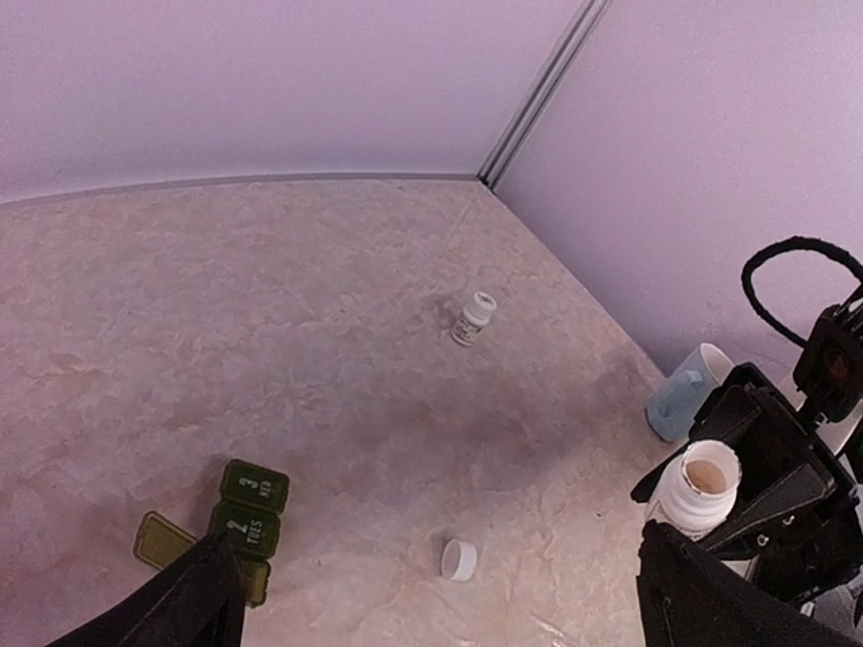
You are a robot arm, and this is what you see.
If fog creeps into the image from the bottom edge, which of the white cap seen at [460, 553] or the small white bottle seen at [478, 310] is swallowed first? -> the white cap
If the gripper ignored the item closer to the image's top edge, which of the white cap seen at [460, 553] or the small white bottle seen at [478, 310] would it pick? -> the white cap
